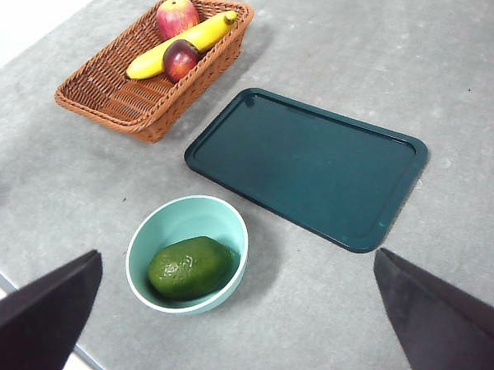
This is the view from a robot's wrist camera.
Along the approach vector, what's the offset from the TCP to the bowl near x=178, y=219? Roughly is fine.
Roughly 25 cm
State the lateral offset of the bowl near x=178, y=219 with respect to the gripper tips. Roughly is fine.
6 cm left
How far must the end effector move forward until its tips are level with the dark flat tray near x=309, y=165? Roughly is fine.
Roughly 31 cm
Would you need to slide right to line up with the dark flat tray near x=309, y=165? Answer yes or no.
Yes
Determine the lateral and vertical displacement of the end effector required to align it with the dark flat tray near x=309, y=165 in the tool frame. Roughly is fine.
9 cm right; 8 cm down
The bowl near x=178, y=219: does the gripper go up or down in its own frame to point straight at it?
Down
